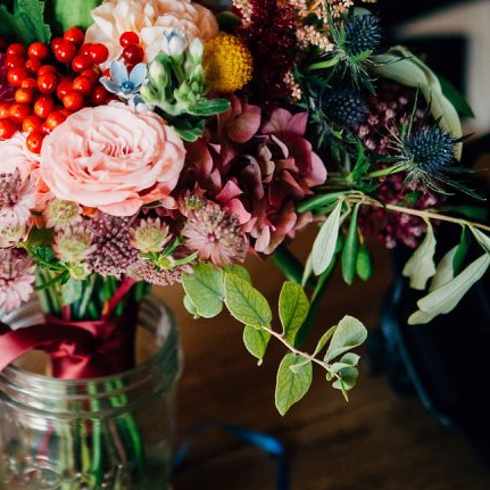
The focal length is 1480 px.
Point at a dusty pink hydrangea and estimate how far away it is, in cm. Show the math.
Pixel: (258, 169)
Edges: (232, 96), (284, 239)
Span in the image = sqrt((284 - 232)^2 + (239 - 96)^2) = 152 px
Physical span: about 6.7 cm
Distance from the camera = focal length * physical span / span in the image = 1480 * 6.7 / 152 = 65.2 cm
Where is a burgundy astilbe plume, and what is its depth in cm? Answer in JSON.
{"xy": [265, 25], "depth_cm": 65.0}
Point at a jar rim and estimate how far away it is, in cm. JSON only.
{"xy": [86, 389], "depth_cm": 73.6}
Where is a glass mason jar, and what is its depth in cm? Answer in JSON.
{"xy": [88, 464], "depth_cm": 75.7}
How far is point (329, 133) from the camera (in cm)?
66.4
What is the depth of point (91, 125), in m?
0.62
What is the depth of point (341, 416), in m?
0.89
